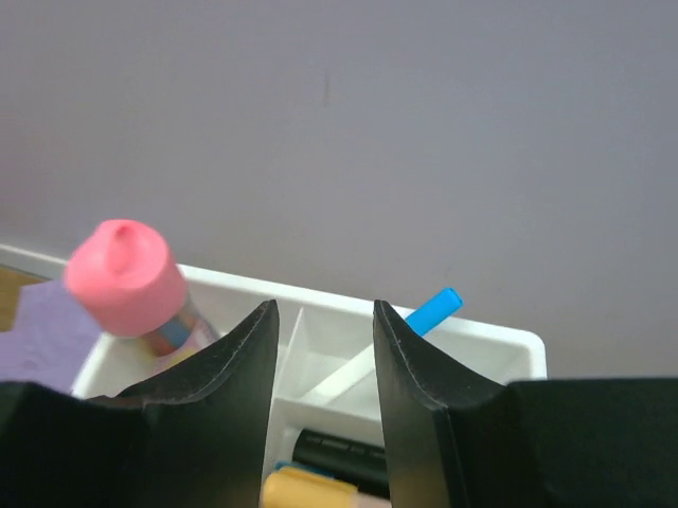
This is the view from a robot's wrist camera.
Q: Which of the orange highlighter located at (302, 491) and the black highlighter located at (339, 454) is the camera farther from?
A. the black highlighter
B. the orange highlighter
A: A. the black highlighter
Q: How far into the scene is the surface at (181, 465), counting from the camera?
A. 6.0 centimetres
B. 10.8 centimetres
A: A. 6.0 centimetres
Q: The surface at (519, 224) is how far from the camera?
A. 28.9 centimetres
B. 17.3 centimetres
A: A. 28.9 centimetres
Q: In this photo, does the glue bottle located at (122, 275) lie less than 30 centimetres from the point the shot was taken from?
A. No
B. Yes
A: B. Yes
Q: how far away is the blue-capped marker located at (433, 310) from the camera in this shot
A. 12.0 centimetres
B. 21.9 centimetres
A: B. 21.9 centimetres
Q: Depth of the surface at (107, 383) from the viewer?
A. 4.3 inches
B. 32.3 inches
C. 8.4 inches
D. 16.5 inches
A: C. 8.4 inches
